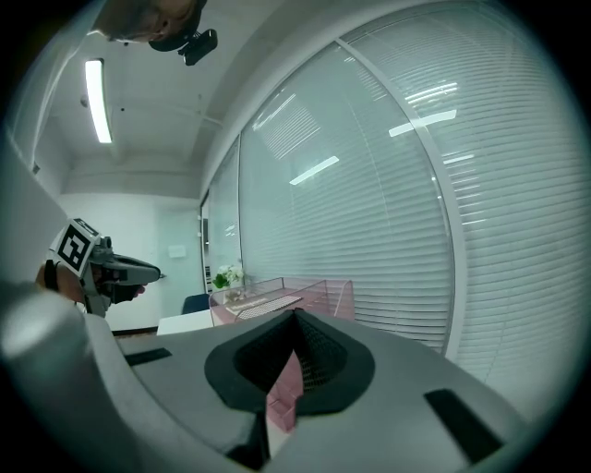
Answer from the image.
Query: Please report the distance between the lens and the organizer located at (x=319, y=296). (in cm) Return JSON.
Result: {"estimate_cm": 41.5}
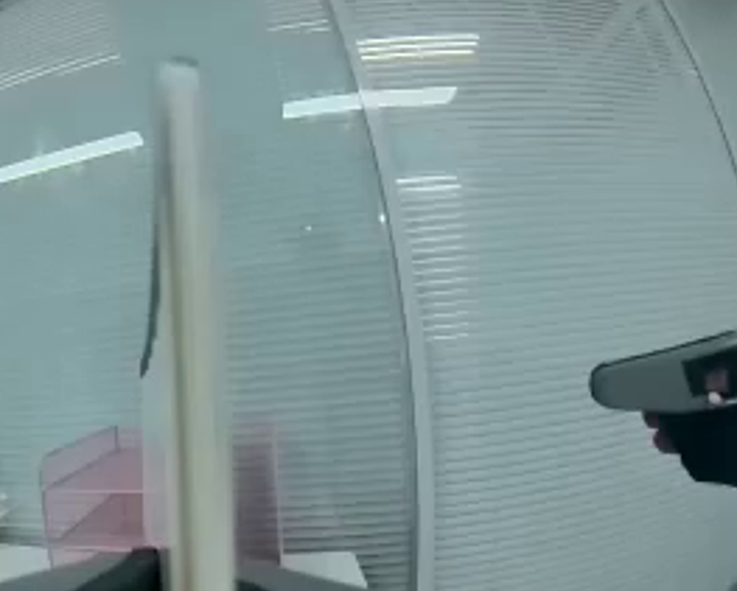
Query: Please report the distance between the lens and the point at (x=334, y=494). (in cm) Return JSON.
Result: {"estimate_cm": 79.4}
